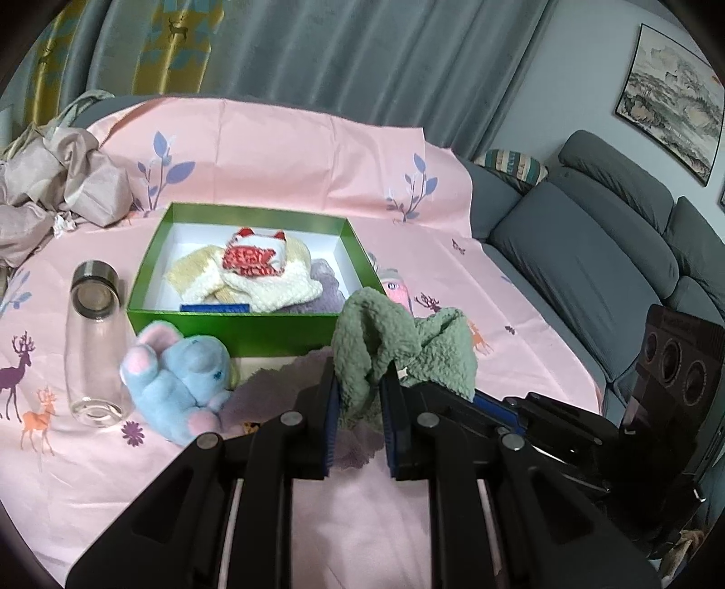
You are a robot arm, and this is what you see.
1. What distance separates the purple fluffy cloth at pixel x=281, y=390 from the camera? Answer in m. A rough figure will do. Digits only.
0.21
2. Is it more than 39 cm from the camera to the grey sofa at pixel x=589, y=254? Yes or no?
Yes.
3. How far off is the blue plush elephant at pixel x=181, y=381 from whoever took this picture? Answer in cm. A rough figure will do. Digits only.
18
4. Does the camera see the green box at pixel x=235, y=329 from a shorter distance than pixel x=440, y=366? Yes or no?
No.
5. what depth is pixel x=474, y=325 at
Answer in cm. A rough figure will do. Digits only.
46
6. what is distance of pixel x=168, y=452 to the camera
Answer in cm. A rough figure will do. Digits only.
17
